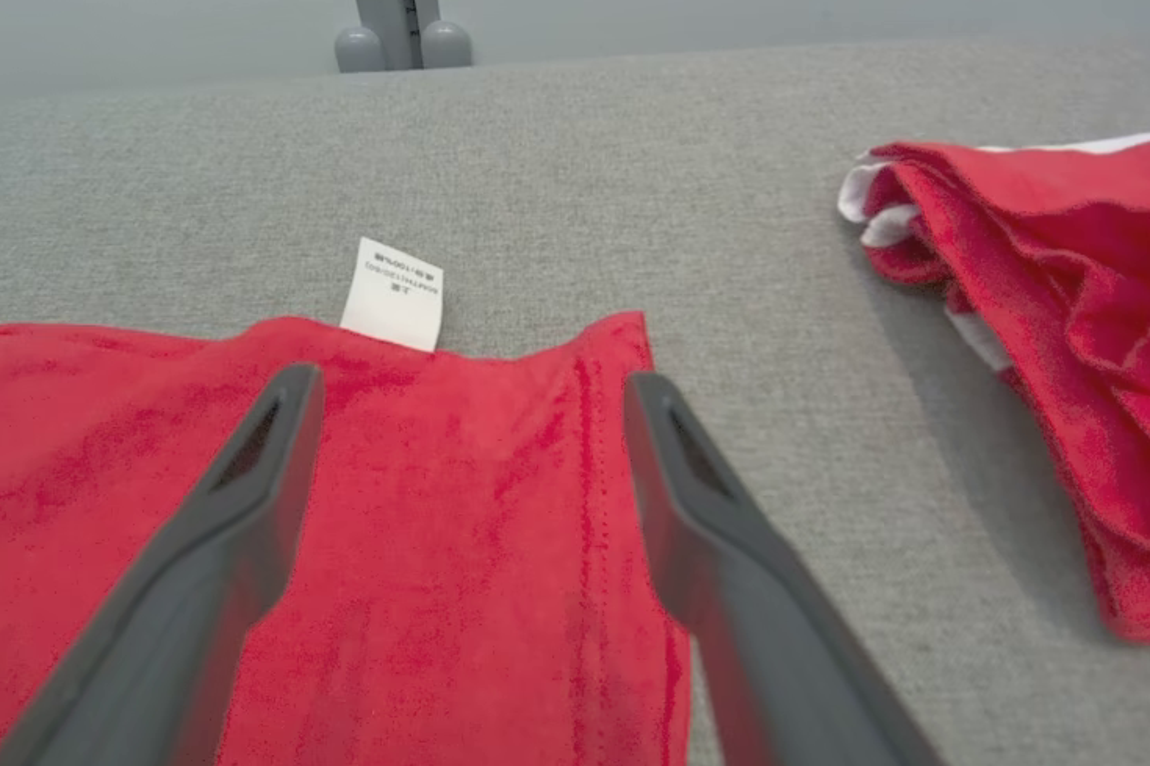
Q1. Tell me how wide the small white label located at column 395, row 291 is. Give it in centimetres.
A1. 2.5 cm

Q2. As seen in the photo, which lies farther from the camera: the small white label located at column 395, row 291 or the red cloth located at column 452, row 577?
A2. the small white label

